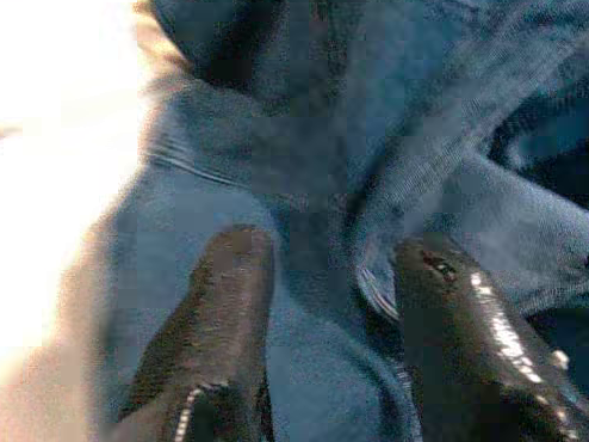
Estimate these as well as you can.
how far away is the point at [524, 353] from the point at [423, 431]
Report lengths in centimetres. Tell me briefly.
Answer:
~2 cm
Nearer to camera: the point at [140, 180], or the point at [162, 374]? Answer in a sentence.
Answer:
The point at [162, 374] is nearer the lens.
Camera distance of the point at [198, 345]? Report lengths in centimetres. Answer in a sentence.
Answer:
I'd estimate 6 cm.
